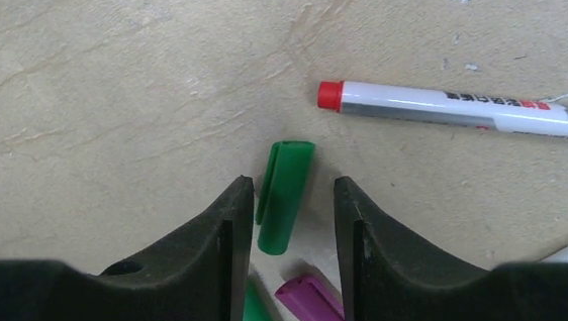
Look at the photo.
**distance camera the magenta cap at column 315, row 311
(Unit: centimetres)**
16.0 centimetres

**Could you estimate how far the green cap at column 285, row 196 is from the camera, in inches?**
6.0 inches

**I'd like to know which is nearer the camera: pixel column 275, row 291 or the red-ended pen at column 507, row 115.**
The red-ended pen at column 507, row 115

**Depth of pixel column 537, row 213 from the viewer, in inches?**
5.5 inches

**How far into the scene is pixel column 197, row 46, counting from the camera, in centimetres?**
14.8 centimetres

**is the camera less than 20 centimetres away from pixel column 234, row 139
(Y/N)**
Y

